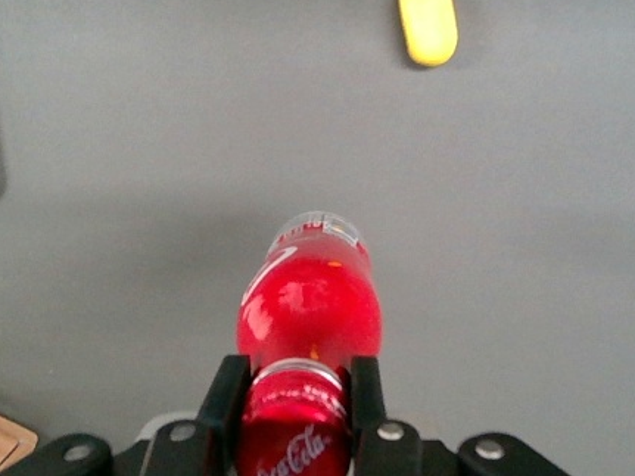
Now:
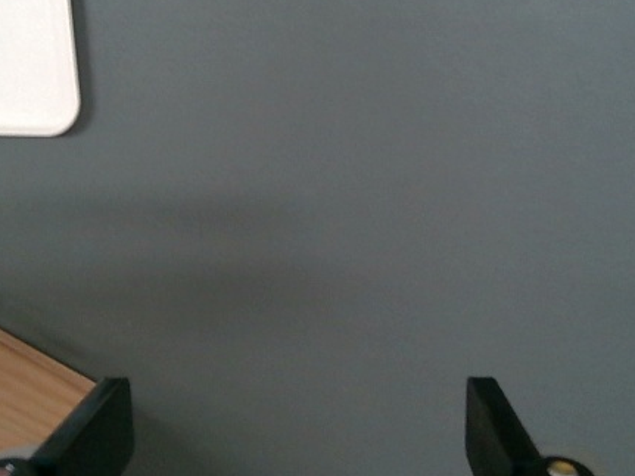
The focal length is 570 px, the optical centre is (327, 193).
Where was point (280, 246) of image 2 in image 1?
[182, 299]
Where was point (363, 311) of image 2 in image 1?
hidden
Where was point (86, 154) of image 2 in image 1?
[2, 222]
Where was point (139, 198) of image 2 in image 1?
[52, 260]
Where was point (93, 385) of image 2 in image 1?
[20, 430]
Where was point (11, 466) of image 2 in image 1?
on the gripper
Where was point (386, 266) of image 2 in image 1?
hidden
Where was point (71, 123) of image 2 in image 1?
out of view
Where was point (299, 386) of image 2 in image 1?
hidden
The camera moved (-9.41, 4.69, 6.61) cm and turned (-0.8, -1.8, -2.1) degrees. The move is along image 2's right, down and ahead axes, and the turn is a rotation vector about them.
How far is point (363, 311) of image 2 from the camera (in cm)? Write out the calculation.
In image 1: hidden, so can't triangulate
Depth by eye ≈ 54.7 cm
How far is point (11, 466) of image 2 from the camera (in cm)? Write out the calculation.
In image 1: it moves with the camera, so can't triangulate
Depth by eye ≈ 10.3 cm
